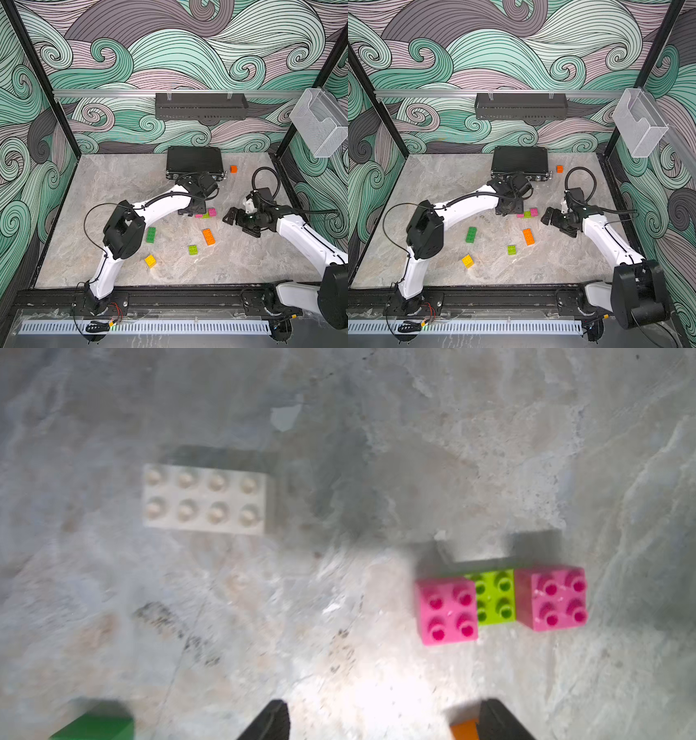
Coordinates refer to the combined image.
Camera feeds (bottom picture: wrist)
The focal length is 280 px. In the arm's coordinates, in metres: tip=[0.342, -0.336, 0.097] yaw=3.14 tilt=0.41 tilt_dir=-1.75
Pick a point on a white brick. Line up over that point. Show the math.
White brick: at (206, 500)
Spot straight below the gripper: (373, 624)
Error right in the picture: about -0.093 m
Error up in the picture: about 0.075 m
Picture right, in the arm's axes = (cos(yaw), sin(yaw)) = (cos(3.14), sin(3.14)) = (-1.000, 0.002)
Picture up, in the arm's axes = (-sin(yaw), cos(yaw)) = (-0.002, -1.000)
Move = error right * picture right + error up * picture up = -0.093 * (-1.000, 0.002) + 0.075 * (-0.002, -1.000) = (0.093, -0.075) m
Goal = tip + move = (0.342, -0.336) + (0.093, -0.075) = (0.435, -0.411) m
Distance to move = sqrt(0.093^2 + (-0.075)^2) = 0.119 m
Lined up before moving (within 0.02 m)? 0.119 >= 0.02, so no
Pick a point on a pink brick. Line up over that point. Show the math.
Pink brick: at (447, 610)
Spot straight below the gripper: (373, 624)
Error right in the picture: about 0.042 m
Error up in the picture: about 0.015 m
Picture right, in the arm's axes = (cos(yaw), sin(yaw)) = (cos(3.14), sin(3.14)) = (-1.000, 0.002)
Picture up, in the arm's axes = (-sin(yaw), cos(yaw)) = (-0.002, -1.000)
Move = error right * picture right + error up * picture up = 0.042 * (-1.000, 0.002) + 0.015 * (-0.002, -1.000) = (-0.042, -0.015) m
Goal = tip + move = (0.342, -0.336) + (-0.042, -0.015) = (0.300, -0.351) m
Distance to move = sqrt((-0.042)^2 + (-0.015)^2) = 0.045 m
Lined up before moving (within 0.02 m)? 0.045 >= 0.02, so no
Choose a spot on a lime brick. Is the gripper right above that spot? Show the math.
Lime brick: at (496, 597)
Spot straight below the gripper: (373, 624)
Error right in the picture: about 0.080 m
Error up in the picture: about 0.017 m
Picture right, in the arm's axes = (cos(yaw), sin(yaw)) = (cos(3.14), sin(3.14)) = (-1.000, 0.002)
Picture up, in the arm's axes = (-sin(yaw), cos(yaw)) = (-0.002, -1.000)
Move = error right * picture right + error up * picture up = 0.080 * (-1.000, 0.002) + 0.017 * (-0.002, -1.000) = (-0.080, -0.017) m
Goal = tip + move = (0.342, -0.336) + (-0.080, -0.017) = (0.262, -0.353) m
Distance to move = sqrt((-0.080)^2 + (-0.017)^2) = 0.082 m
Lined up (within 0.02 m)? 0.082 >= 0.02, so no
